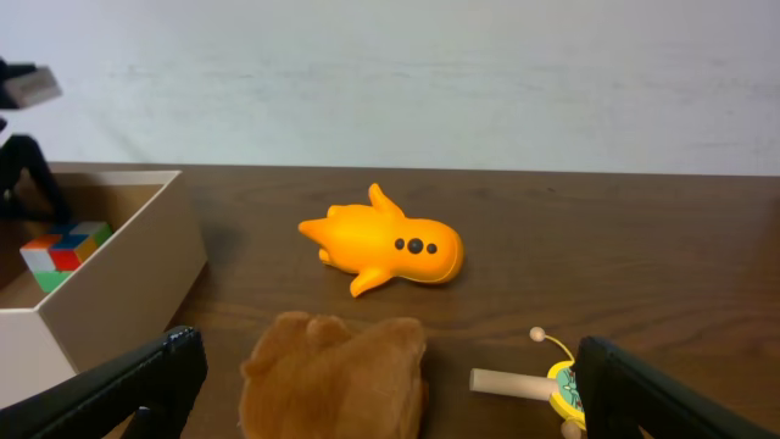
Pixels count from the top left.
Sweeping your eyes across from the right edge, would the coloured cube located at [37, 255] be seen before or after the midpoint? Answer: after
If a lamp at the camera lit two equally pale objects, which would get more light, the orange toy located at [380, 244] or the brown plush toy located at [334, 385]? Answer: the brown plush toy
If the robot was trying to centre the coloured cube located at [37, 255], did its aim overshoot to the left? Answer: no
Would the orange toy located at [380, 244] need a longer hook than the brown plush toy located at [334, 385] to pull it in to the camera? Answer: yes
